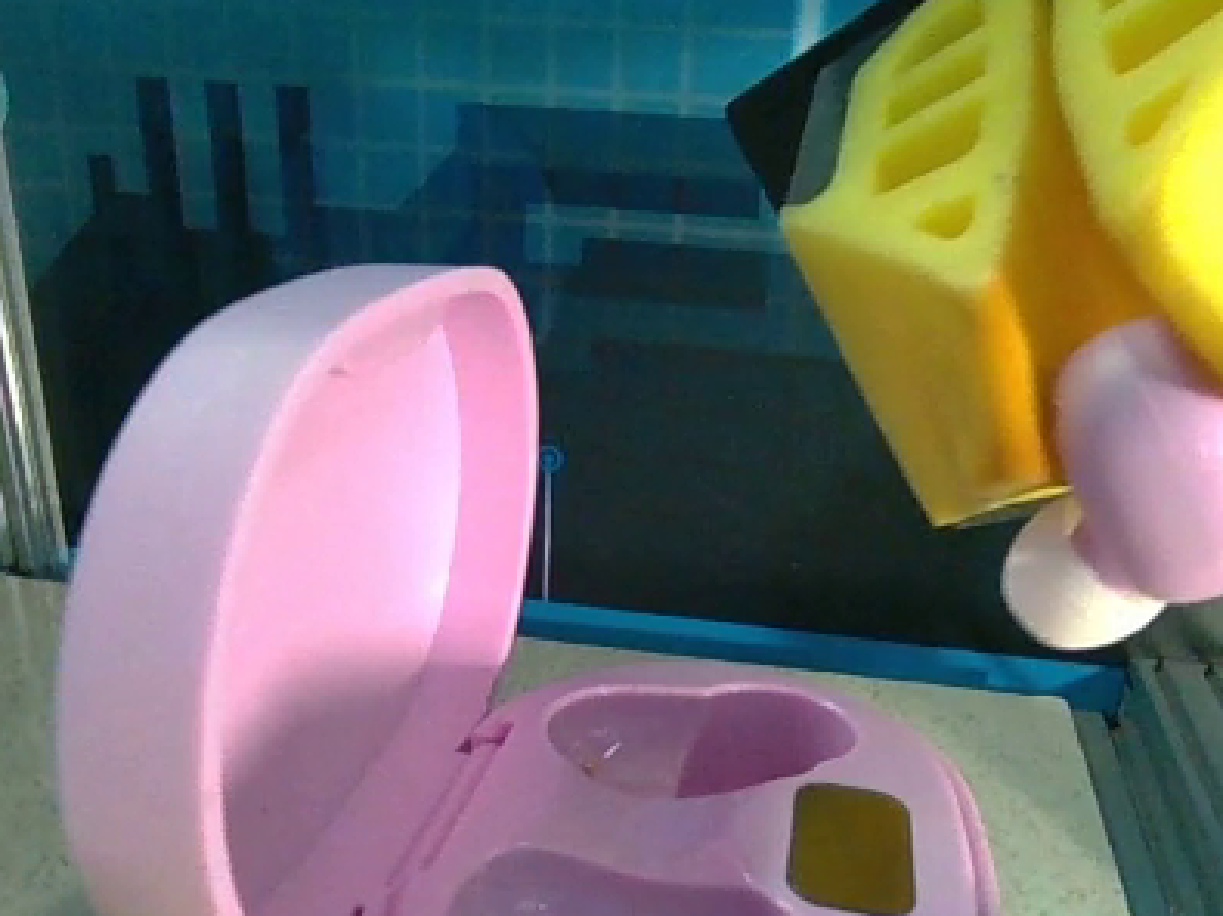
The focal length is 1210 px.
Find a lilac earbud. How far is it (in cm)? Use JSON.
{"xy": [1178, 512], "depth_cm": 8.2}
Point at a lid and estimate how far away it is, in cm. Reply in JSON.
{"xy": [304, 540], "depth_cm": 8.3}
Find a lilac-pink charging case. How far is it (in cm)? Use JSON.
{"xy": [249, 806], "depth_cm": 7.4}
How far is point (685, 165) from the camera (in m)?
0.666
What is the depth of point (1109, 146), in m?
0.083
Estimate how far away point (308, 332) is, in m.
0.061
